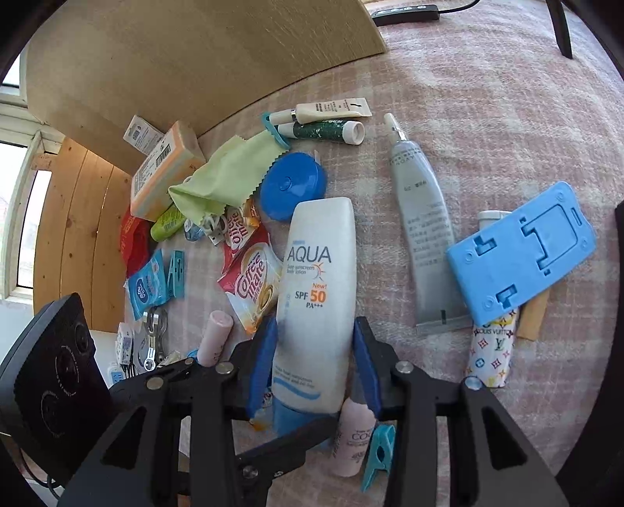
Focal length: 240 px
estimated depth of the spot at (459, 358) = 9cm
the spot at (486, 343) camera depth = 8cm
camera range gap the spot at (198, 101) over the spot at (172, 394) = 15cm
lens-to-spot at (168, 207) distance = 26cm
